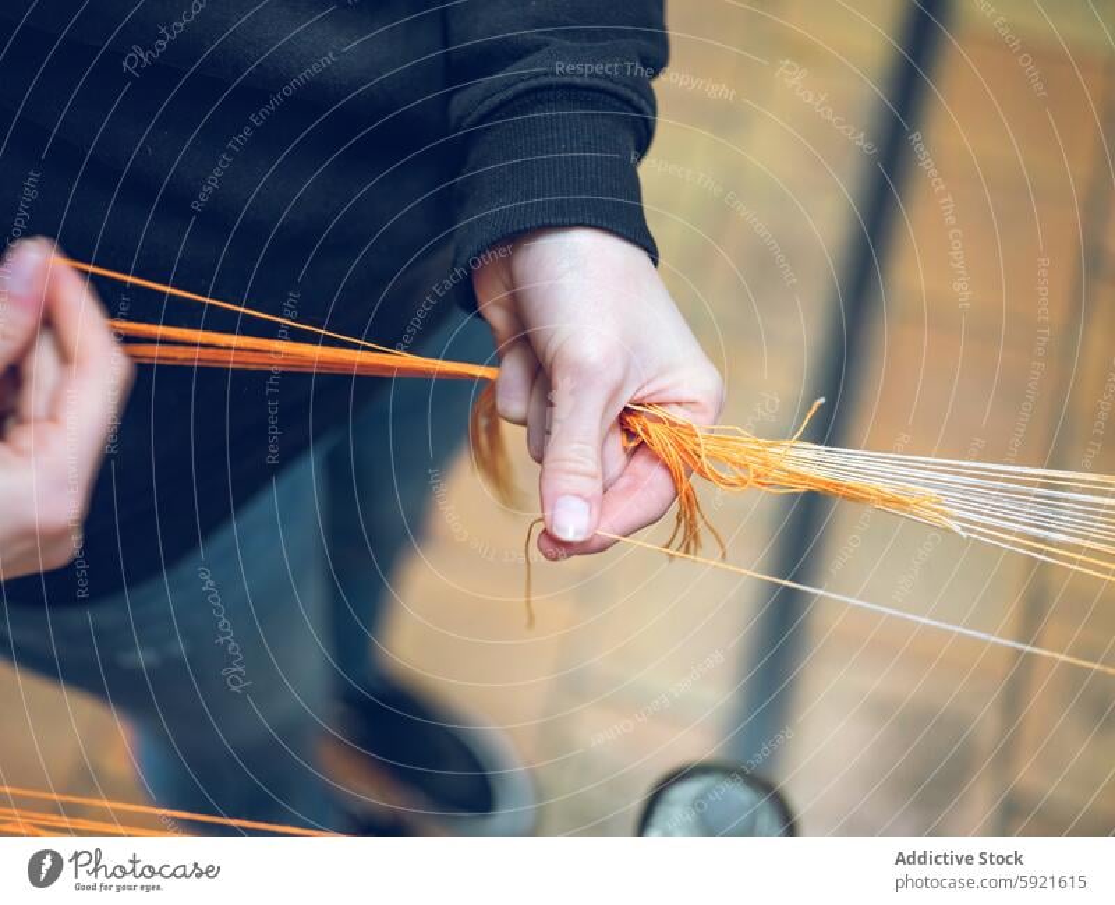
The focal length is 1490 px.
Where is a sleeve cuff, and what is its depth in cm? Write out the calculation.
Location: (552, 170)
Edge pixels: (457, 200), (648, 141)
Apparent span = √((648 - 457)² + (200 - 141)²) = 200 px
Physical span ≈ 8.7 cm
Distance = focal length × physical span / apparent span = 1490 × 8.7 / 200 = 64.8 cm
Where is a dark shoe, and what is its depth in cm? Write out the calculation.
Location: (424, 769)
Edge pixels: (332, 735), (533, 810)
Apparent span = √((533 - 332)² + (810 - 735)²) = 215 px
Physical span ≈ 13.4 cm
Distance = focal length × physical span / apparent span = 1490 × 13.4 / 215 = 92.9 cm
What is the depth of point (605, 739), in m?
0.996
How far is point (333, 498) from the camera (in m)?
0.875
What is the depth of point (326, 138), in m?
0.652
